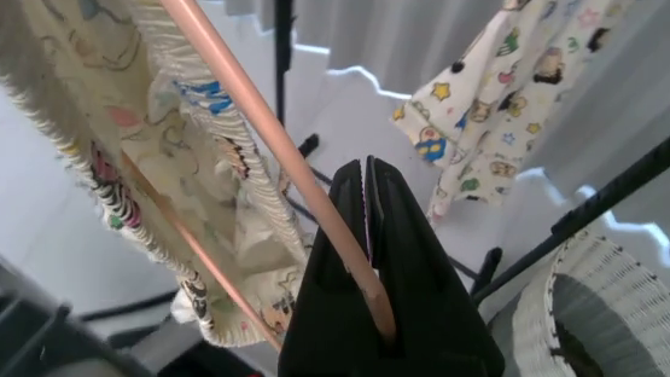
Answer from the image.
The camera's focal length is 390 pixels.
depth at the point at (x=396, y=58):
149.2 centimeters.
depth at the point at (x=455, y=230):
131.2 centimeters.
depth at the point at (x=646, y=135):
113.7 centimeters.
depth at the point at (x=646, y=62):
100.4 centimeters.
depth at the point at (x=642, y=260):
134.2 centimeters.
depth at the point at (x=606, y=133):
119.4 centimeters.
